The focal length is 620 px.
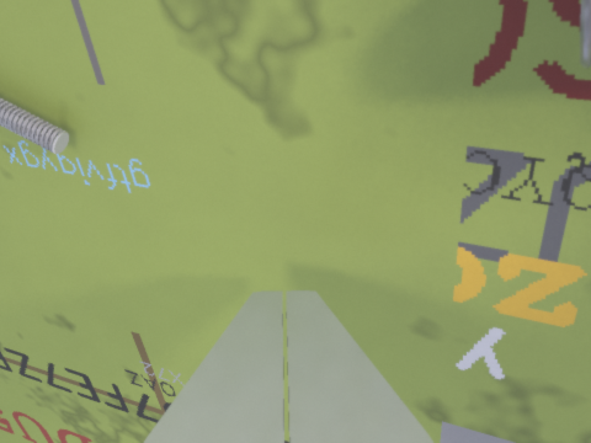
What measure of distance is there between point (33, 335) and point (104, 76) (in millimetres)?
130

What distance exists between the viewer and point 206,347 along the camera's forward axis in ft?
0.599

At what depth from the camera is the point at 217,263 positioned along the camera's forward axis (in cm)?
15.5

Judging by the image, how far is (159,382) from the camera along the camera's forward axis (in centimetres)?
20.8

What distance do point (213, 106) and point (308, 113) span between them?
0.81 inches

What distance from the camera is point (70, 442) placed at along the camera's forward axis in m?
0.279

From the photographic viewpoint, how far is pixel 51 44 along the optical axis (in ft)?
0.429

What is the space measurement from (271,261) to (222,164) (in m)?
0.028

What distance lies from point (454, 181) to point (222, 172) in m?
0.050

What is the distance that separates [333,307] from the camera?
148 mm

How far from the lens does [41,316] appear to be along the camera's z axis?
21.2 cm

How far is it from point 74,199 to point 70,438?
0.524 feet

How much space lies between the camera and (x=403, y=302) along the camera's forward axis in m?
0.138

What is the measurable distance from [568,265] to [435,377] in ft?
0.159

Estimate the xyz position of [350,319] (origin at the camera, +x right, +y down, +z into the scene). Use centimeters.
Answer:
(1.3, 2.3, 14.9)

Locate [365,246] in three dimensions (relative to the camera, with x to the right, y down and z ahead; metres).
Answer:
(0.015, 0.005, 0.132)

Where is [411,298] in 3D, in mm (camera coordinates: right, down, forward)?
(25, 17, 136)

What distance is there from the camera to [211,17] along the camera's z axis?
11.1 cm
